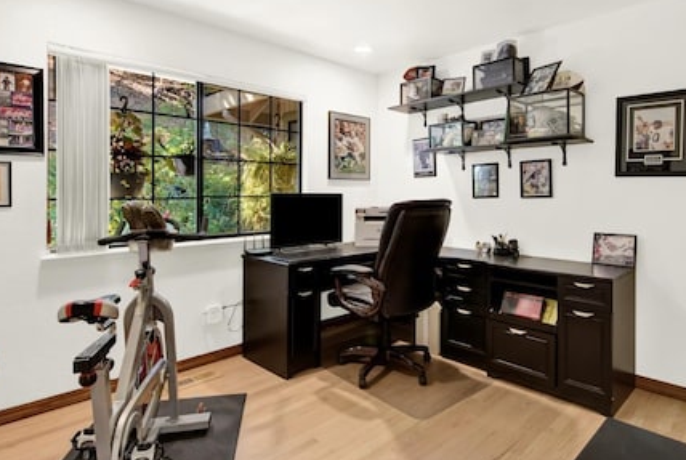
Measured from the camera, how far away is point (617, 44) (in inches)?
110

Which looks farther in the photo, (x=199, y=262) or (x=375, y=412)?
(x=199, y=262)

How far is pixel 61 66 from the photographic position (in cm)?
263

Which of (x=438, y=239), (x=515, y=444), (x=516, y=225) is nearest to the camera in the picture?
(x=515, y=444)

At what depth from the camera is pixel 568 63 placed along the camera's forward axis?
304cm

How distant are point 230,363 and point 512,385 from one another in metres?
2.01

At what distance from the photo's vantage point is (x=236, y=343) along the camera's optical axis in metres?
3.55

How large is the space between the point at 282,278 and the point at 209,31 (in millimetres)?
1906

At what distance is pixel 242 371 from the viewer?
10.8 feet

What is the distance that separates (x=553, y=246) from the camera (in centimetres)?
324

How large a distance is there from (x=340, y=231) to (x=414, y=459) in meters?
1.94

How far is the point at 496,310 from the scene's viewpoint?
10.1 feet

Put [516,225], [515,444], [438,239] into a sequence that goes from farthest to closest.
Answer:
[516,225] → [438,239] → [515,444]

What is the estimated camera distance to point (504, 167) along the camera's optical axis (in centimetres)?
350

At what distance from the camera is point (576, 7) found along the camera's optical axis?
9.04 feet

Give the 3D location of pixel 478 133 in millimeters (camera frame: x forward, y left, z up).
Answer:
(3564, -1137, 810)

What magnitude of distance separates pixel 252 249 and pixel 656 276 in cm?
283

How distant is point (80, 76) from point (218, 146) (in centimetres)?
102

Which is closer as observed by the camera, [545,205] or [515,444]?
[515,444]

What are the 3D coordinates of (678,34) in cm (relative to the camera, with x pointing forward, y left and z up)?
(254, -209, 122)

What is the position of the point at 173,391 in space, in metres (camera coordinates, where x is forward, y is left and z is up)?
(2.50, 0.90, -0.86)

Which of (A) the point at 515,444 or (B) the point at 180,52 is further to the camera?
(B) the point at 180,52

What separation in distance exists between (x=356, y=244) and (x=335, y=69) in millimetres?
1662
